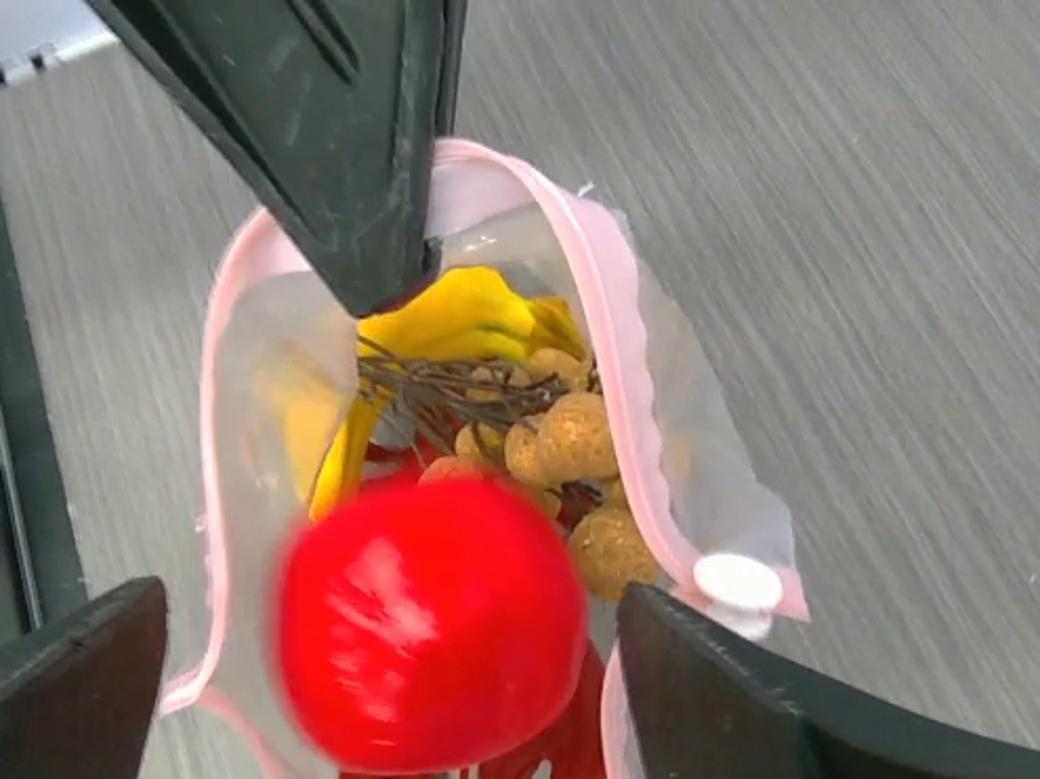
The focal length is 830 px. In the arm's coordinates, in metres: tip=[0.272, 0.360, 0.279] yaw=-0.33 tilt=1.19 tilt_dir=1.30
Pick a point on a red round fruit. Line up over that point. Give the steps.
Red round fruit: pixel (431, 607)
Going straight down, the gripper lands at: (413, 632)
Error right in the picture ≈ 0.005 m
Error up in the picture ≈ 0.005 m
Picture right, in the arm's axes = (cos(yaw), sin(yaw)) = (cos(-0.33), sin(-0.33)) = (0.946, -0.324)
Picture up, in the arm's axes = (-sin(yaw), cos(yaw)) = (0.324, 0.946)
Move = error right × picture right + error up × picture up = 0.005 × (0.946, -0.324) + 0.005 × (0.324, 0.946) = (0.006, 0.003) m
Target = tip + move = (0.272, 0.360) + (0.006, 0.003) = (0.278, 0.363) m
Length of the move = √(0.006² + 0.003²) = 0.007 m
Lined up already (within 0.02 m)? 0.007 < 0.02, so yes
